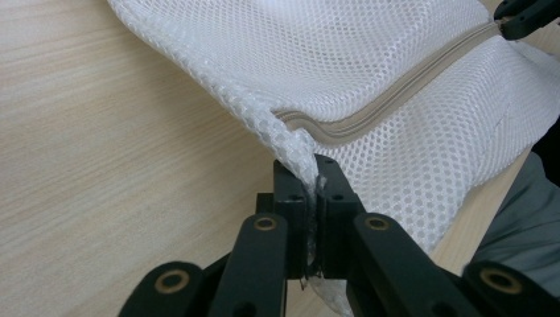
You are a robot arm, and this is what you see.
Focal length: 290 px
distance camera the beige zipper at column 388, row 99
16.6 cm.
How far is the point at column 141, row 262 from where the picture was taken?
11.2 cm.
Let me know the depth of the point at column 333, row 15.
19.9 cm.
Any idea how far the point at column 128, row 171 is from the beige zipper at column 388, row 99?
14.1 cm.
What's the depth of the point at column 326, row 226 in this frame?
7.8 cm.
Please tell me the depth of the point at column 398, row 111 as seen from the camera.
16.5 cm.
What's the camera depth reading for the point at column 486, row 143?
16.3 cm.
